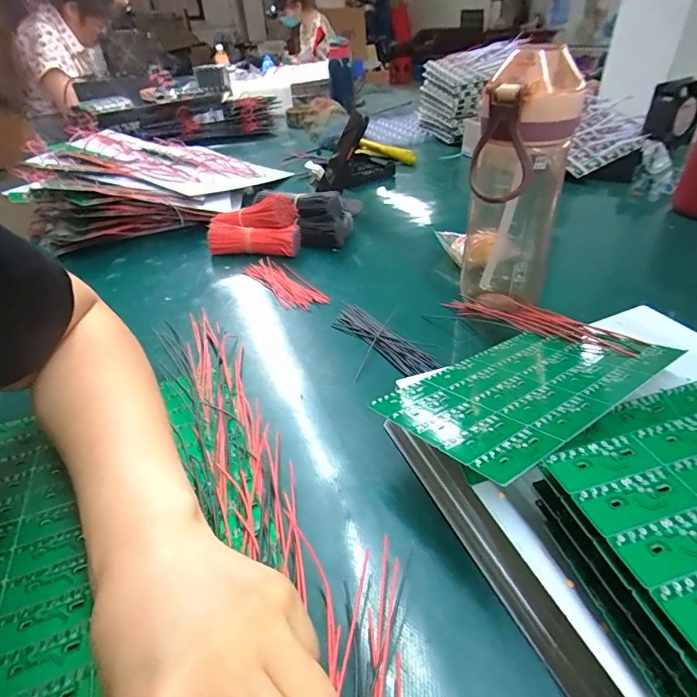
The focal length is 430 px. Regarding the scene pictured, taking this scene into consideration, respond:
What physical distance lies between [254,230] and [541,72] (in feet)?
1.194

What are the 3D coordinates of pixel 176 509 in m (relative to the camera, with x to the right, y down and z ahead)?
(-0.082, 0.077, 0.204)

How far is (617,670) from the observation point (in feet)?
0.532

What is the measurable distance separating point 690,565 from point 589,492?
3.8 cm

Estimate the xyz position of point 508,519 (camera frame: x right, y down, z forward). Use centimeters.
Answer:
(8.1, 8.6, 21.5)

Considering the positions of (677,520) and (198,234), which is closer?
(677,520)

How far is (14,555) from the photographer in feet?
0.805

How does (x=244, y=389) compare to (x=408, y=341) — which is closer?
(x=244, y=389)

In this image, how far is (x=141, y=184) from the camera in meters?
0.615

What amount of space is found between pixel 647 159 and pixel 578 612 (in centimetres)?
85.5

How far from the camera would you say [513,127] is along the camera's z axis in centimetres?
31.4

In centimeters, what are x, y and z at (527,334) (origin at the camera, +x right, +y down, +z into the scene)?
(14.3, -1.2, 34.3)

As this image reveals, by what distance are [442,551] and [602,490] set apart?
3.87 inches

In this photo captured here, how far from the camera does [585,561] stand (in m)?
0.178

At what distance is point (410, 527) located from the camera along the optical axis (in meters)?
0.253

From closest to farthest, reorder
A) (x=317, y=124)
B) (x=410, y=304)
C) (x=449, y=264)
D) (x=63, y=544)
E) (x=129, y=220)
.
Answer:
(x=63, y=544), (x=410, y=304), (x=449, y=264), (x=129, y=220), (x=317, y=124)

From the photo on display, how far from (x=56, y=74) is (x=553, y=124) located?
71.44 inches

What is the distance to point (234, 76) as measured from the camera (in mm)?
2223

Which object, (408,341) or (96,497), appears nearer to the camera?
(96,497)

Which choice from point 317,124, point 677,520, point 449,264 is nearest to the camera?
point 677,520

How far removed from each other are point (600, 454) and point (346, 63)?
1.447 meters

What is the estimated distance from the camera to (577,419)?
0.230m

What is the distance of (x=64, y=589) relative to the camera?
22.9 cm
